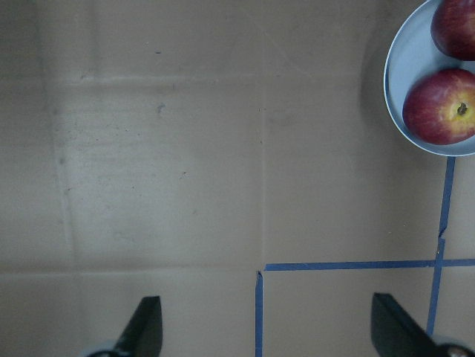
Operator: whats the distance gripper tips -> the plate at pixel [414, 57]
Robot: It measures 35.3 centimeters.
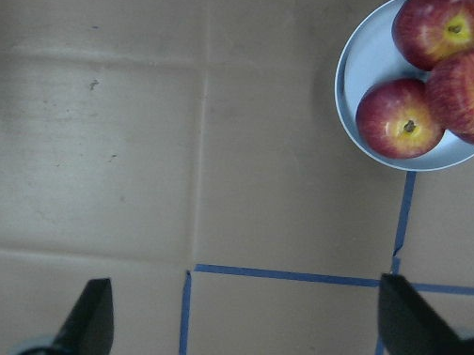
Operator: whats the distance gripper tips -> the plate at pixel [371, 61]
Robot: It measures 34.7 centimeters.
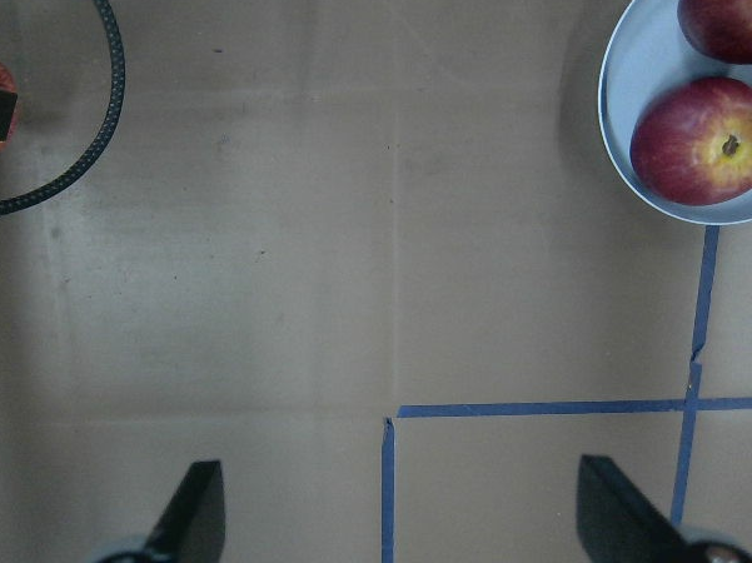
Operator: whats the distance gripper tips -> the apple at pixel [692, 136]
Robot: It measures 29.2 centimeters.
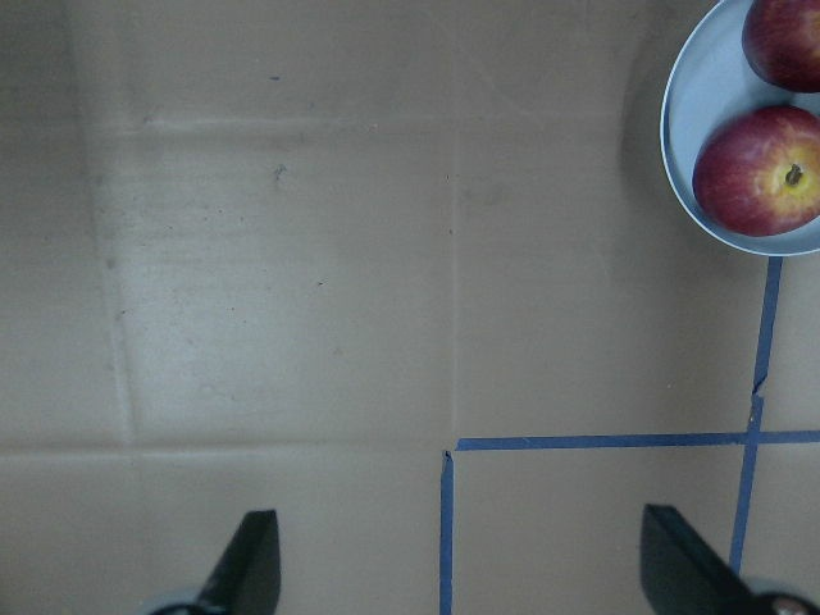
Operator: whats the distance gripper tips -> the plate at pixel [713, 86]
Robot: It measures 36.0 centimeters.
